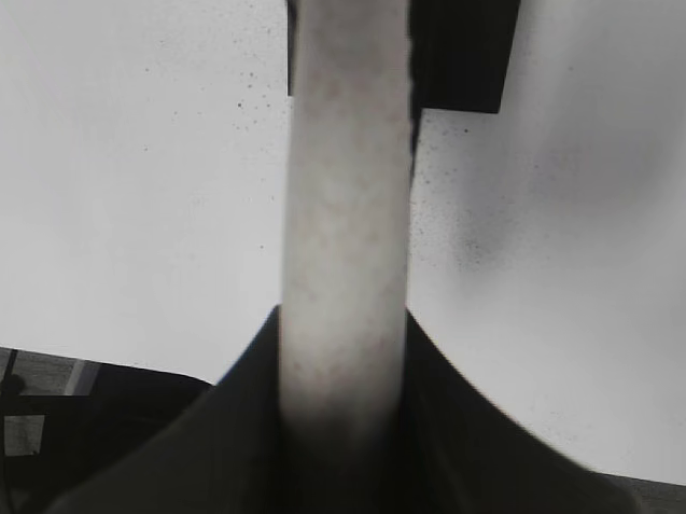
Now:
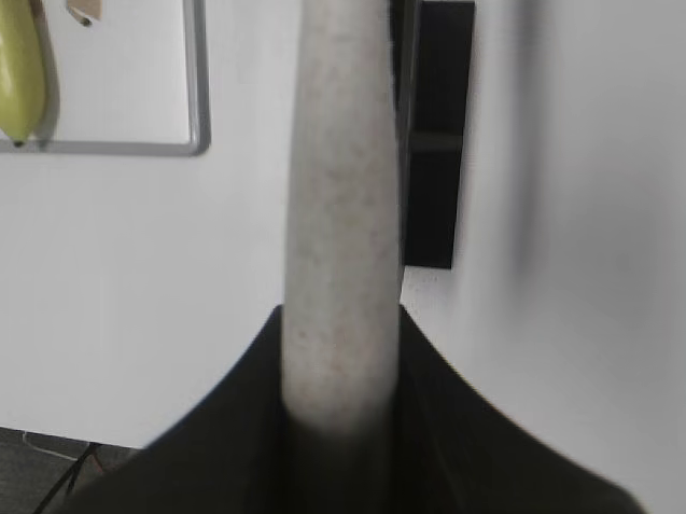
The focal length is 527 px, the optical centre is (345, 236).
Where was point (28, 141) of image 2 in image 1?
out of view
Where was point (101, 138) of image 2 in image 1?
out of view
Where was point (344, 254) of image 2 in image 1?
moved
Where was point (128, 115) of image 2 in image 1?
out of view
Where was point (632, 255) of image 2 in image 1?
out of view
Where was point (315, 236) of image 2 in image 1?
moved
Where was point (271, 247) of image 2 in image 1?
[178, 70]
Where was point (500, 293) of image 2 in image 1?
[571, 151]
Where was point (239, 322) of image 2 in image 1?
[145, 195]
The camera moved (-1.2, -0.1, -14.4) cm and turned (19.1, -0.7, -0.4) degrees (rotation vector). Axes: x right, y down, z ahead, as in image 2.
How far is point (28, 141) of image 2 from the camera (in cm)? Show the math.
Same point in image 1: out of view, so can't triangulate
Estimated depth ≈ 37.1 cm
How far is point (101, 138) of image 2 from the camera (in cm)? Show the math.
Same point in image 1: out of view, so can't triangulate
Estimated depth ≈ 36.2 cm
